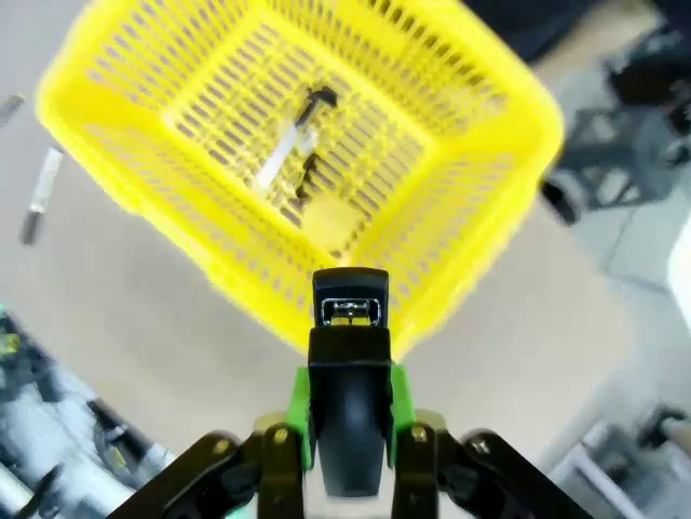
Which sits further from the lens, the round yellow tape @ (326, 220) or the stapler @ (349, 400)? round yellow tape
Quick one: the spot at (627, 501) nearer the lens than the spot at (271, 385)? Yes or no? No.
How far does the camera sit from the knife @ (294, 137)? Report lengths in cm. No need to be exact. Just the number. 42
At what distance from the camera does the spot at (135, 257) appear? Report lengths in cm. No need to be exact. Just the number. 43
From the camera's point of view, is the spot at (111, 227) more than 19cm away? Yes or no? Yes.
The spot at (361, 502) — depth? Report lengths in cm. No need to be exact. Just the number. 52
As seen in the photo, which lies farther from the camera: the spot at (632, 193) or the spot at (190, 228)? spot at (632, 193)
